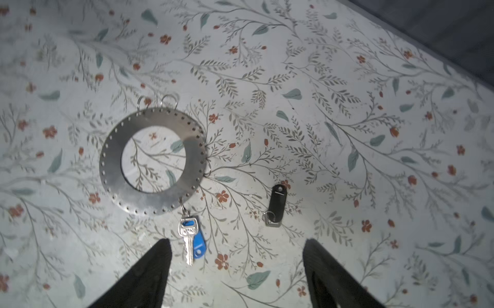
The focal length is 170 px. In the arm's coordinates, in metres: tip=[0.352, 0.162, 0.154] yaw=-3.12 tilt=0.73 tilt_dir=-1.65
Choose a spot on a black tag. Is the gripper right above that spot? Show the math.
Black tag: at (278, 204)
Where the gripper would land: (226, 219)
Gap right in the image ≈ 0.070 m
Gap up in the image ≈ 0.017 m
Image right, in the arm's axes = (cos(yaw), sin(yaw)) = (cos(-3.12), sin(-3.12)) = (-1.000, -0.022)
Image up, in the arm's axes = (-sin(yaw), cos(yaw)) = (0.022, -1.000)
Move = gap right * image right + gap up * image up = 0.070 * (-1.000, -0.022) + 0.017 * (0.022, -1.000) = (-0.070, -0.019) m
New position = tip + move = (0.352, 0.162) + (-0.070, -0.019) = (0.282, 0.143) m
Length of the move = sqrt((-0.070)^2 + (-0.019)^2) = 0.073 m
Lined up (within 0.02 m)? 0.073 >= 0.02, so no
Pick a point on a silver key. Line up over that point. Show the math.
Silver key: at (188, 240)
Where the gripper would land: (226, 219)
Gap right in the image ≈ -0.048 m
Gap up in the image ≈ -0.023 m
Image right, in the arm's axes = (cos(yaw), sin(yaw)) = (cos(-3.12), sin(-3.12)) = (-1.000, -0.022)
Image up, in the arm's axes = (-sin(yaw), cos(yaw)) = (0.022, -1.000)
Move = gap right * image right + gap up * image up = -0.048 * (-1.000, -0.022) + (-0.023) * (0.022, -1.000) = (0.047, 0.024) m
New position = tip + move = (0.352, 0.162) + (0.047, 0.024) = (0.399, 0.186) m
Length of the move = sqrt(0.047^2 + 0.024^2) = 0.053 m
Lined up to begin with (within 0.02 m)? 0.053 >= 0.02, so no
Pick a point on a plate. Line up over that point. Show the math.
Plate: at (112, 164)
Where the gripper would land: (226, 219)
Gap right in the image ≈ -0.152 m
Gap up in the image ≈ 0.067 m
Image right, in the arm's axes = (cos(yaw), sin(yaw)) = (cos(-3.12), sin(-3.12)) = (-1.000, -0.022)
Image up, in the arm's axes = (-sin(yaw), cos(yaw)) = (0.022, -1.000)
Move = gap right * image right + gap up * image up = -0.152 * (-1.000, -0.022) + 0.067 * (0.022, -1.000) = (0.153, -0.064) m
New position = tip + move = (0.352, 0.162) + (0.153, -0.064) = (0.505, 0.098) m
Length of the move = sqrt(0.153^2 + (-0.064)^2) = 0.166 m
Lined up to begin with (within 0.02 m)? 0.166 >= 0.02, so no
